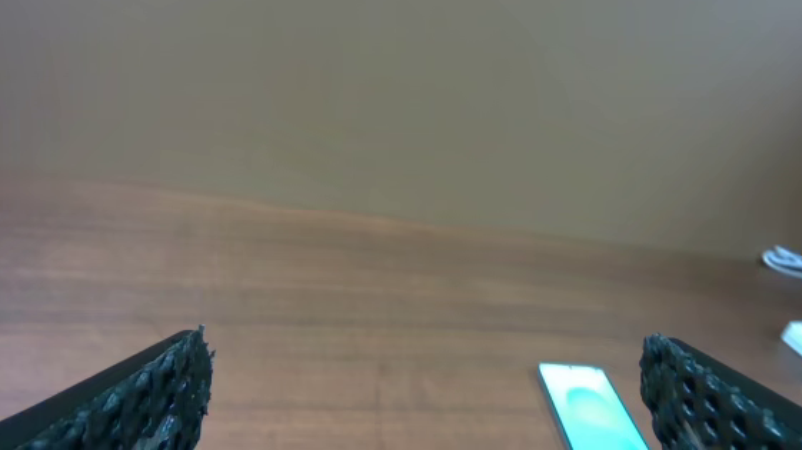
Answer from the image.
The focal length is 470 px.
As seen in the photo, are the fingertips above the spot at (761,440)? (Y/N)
Y
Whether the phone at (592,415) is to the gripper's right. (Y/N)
Y
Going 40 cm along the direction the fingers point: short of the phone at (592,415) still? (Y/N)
N
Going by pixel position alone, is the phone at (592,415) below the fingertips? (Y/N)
Y
